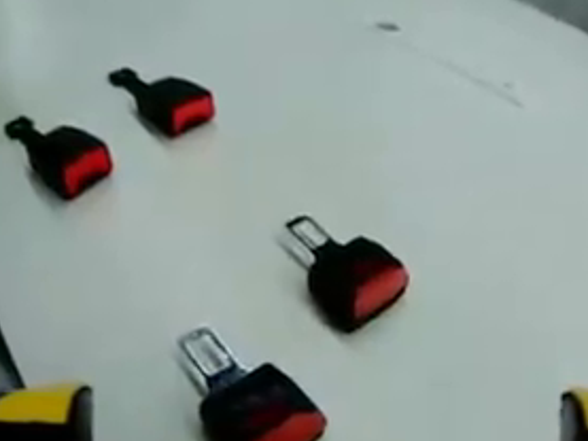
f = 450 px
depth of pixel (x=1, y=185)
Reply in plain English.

Maybe 12.8 inches.

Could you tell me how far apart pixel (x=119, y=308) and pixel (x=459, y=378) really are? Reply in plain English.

I get 8.3 inches.

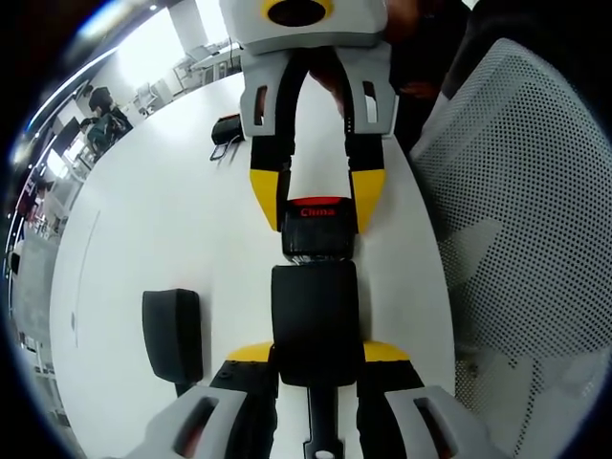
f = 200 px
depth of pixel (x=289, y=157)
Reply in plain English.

Maybe 5.0 inches.

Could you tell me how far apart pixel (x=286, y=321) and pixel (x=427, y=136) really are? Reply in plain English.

I get 8.2 inches.

